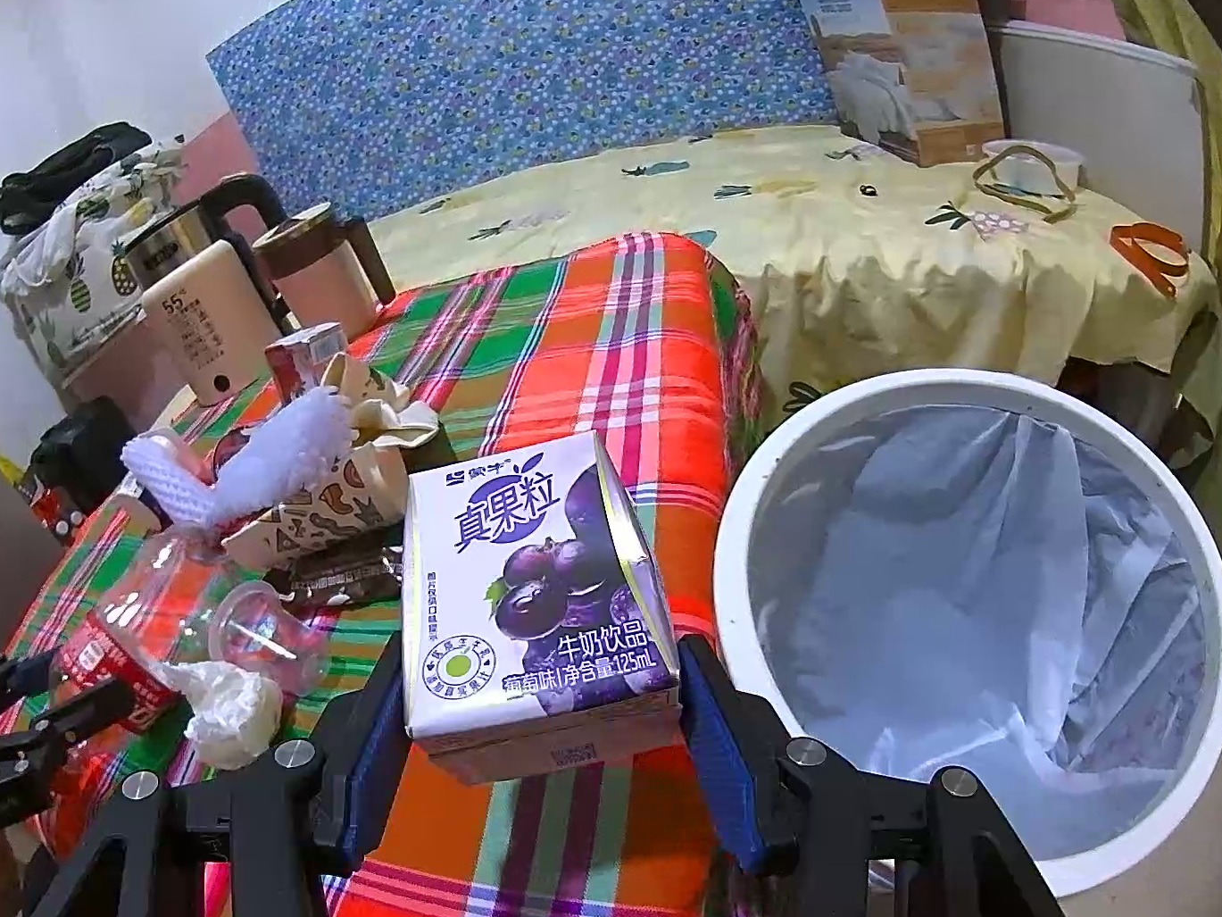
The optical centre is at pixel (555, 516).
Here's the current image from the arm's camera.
Query: In the camera's frame, with x right, y down, z forward, what is the (x, y, z) position of the thin plastic liner in meters?
Result: (0.244, 0.045, 0.244)
